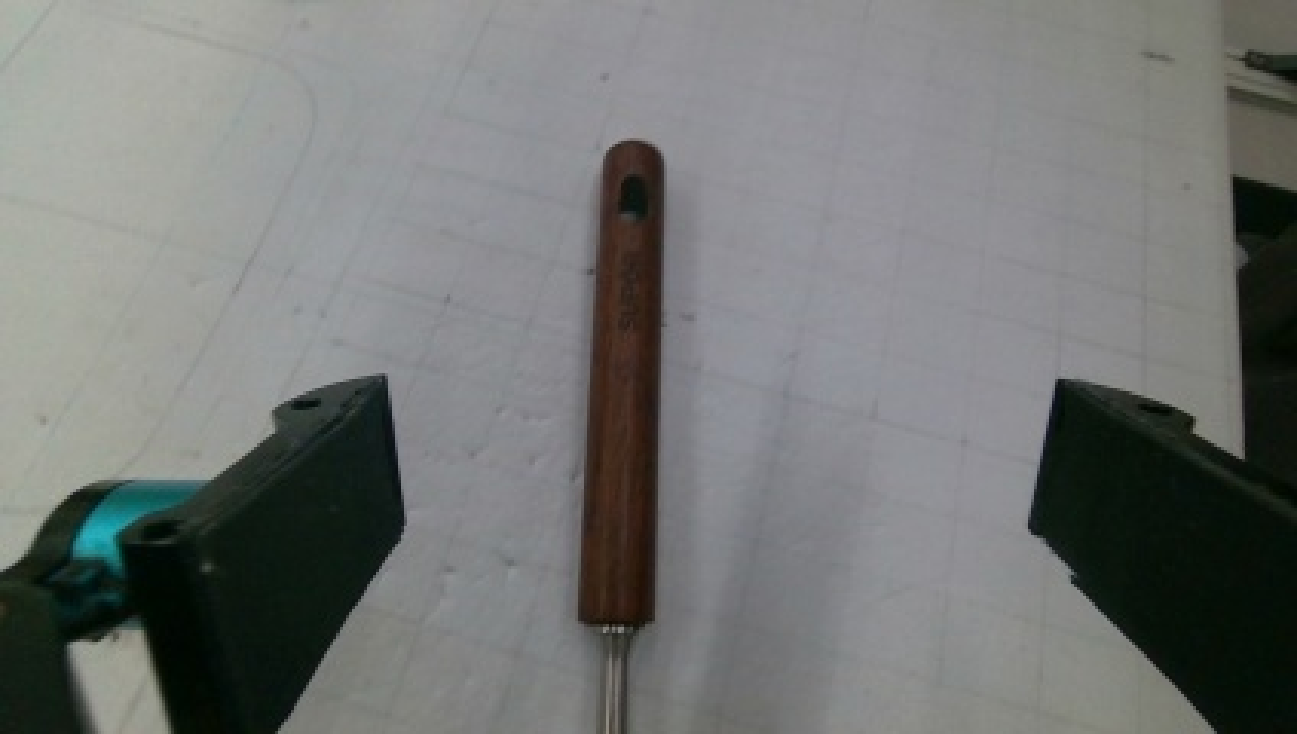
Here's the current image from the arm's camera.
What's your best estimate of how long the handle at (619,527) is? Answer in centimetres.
12.7 centimetres
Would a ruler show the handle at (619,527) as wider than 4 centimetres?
Nope
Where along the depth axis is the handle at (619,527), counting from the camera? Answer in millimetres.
152 millimetres
